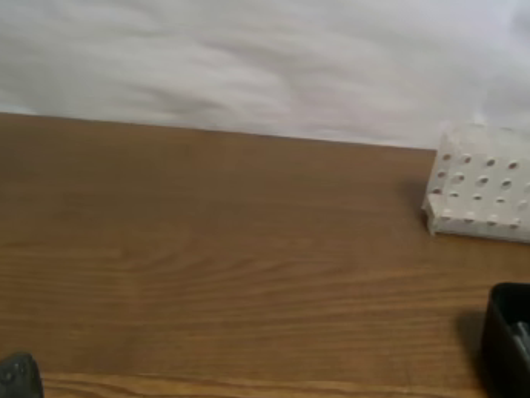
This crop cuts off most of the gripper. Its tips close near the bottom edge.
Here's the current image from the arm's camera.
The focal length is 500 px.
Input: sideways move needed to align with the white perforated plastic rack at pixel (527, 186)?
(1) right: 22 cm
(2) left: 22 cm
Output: (1) right: 22 cm
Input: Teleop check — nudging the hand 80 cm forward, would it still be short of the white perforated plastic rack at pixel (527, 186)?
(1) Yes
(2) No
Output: (2) No
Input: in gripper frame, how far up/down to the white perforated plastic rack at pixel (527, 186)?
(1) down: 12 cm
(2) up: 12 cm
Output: (1) down: 12 cm
